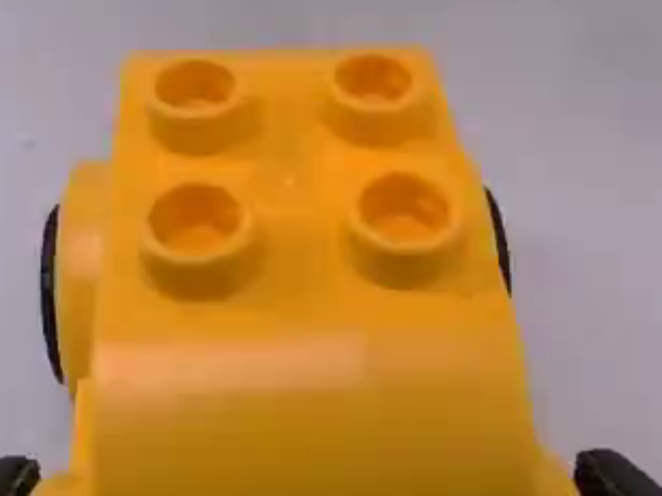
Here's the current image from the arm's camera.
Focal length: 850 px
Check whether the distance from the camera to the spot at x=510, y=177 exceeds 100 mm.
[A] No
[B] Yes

[B] Yes

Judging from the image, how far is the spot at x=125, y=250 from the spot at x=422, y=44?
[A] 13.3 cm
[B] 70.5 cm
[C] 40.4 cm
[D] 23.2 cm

[A] 13.3 cm

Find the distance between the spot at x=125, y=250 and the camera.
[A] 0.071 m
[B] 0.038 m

[A] 0.071 m

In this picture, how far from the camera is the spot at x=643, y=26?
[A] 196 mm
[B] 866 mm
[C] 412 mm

[A] 196 mm

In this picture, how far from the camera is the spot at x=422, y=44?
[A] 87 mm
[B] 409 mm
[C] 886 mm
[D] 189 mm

[D] 189 mm

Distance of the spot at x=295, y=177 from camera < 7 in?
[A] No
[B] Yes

[B] Yes

